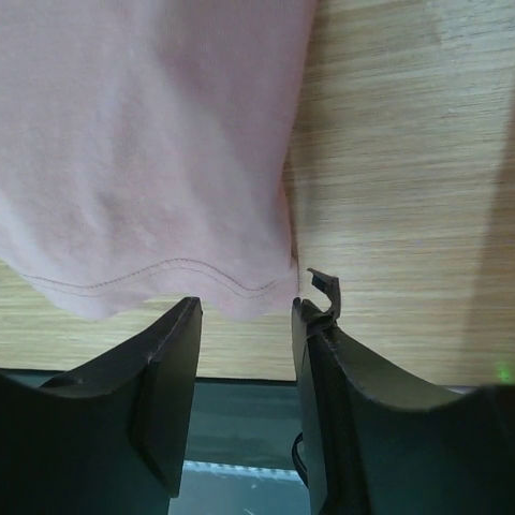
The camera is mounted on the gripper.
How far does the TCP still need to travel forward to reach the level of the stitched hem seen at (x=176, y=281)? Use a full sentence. Along the gripper's pointing direction, the stitched hem seen at (x=176, y=281) lies ahead of the fingertips by 0.035 m.
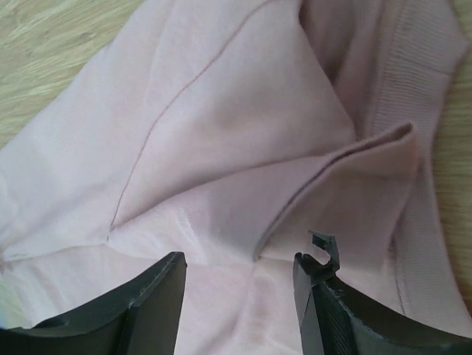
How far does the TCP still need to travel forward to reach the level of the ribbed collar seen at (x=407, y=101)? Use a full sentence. Along the gripper's pointing direction, the ribbed collar seen at (x=407, y=101) lies ahead of the fingertips by 0.034 m.
